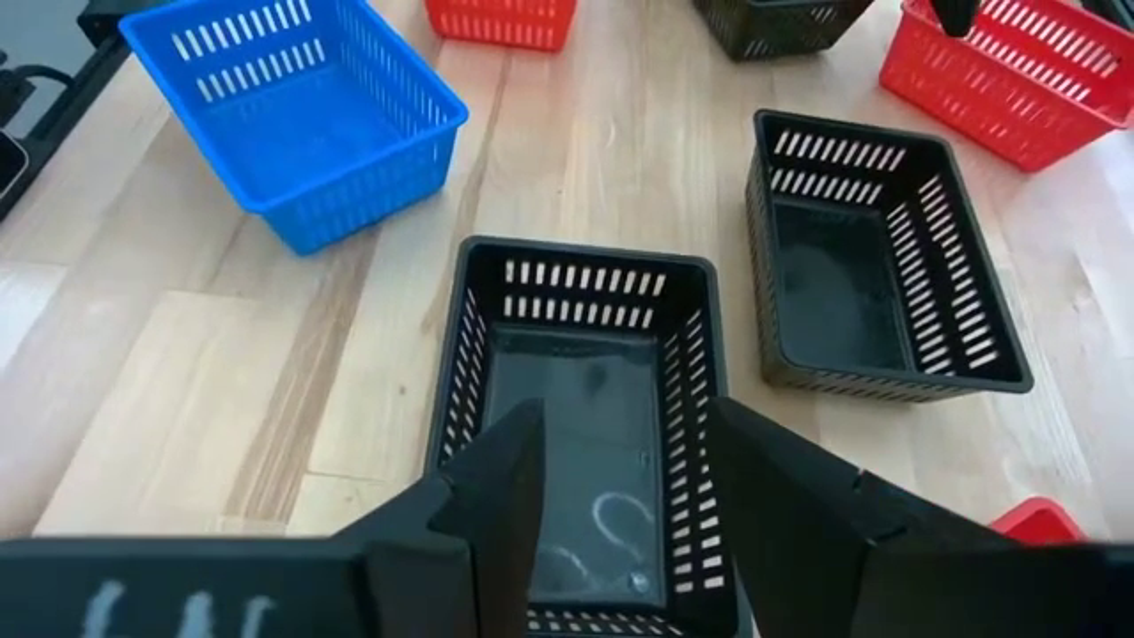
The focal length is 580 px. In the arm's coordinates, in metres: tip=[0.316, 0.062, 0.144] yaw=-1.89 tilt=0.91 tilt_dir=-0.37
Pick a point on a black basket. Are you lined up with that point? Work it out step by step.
Black basket: at (594, 408)
Spot straight below the gripper: (574, 555)
Offset right in the picture ≈ 0.009 m
Offset up in the picture ≈ 0.064 m
Picture right, in the arm's axes = (cos(yaw), sin(yaw)) = (cos(-1.89), sin(-1.89)) = (-0.314, -0.949)
Picture up, in the arm's axes = (-sin(yaw), cos(yaw)) = (0.949, -0.314)
Move = offset right × picture right + offset up × picture up = 0.009 × (-0.314, -0.949) + 0.064 × (0.949, -0.314) = (0.058, -0.029) m
Goal = tip + move = (0.316, 0.062) + (0.058, -0.029) = (0.374, 0.033) m
Length of the move = √(0.058² + (-0.029)²) = 0.065 m
Lined up (within 0.02 m)? 0.065 ≥ 0.02, so no
